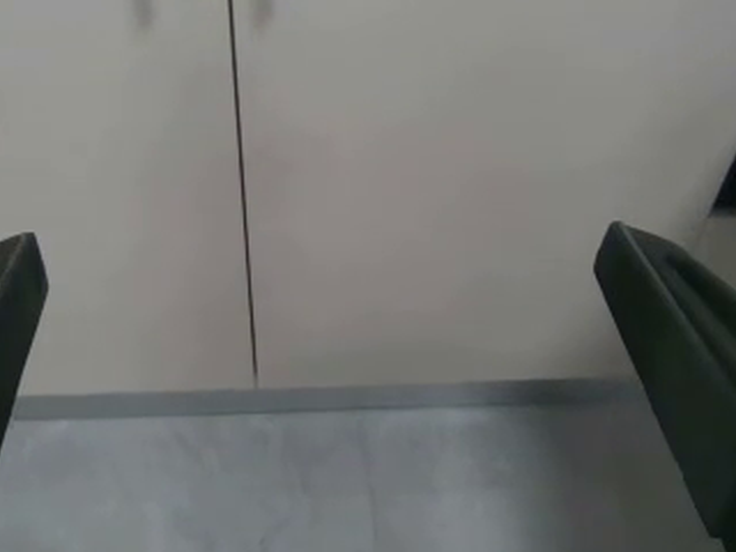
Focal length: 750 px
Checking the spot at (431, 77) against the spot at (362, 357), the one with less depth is the spot at (431, 77).
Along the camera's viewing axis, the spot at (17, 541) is 78.9 centimeters out.
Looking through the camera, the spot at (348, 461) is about 91.2 centimeters away.
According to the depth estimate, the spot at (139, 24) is 52.3 centimeters from the camera.
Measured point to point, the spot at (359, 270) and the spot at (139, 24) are 31.1 centimeters apart.
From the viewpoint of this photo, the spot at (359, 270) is 72.6 centimeters away.
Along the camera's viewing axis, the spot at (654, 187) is 69.7 centimeters out.
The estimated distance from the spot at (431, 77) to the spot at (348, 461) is 50.5 centimeters.
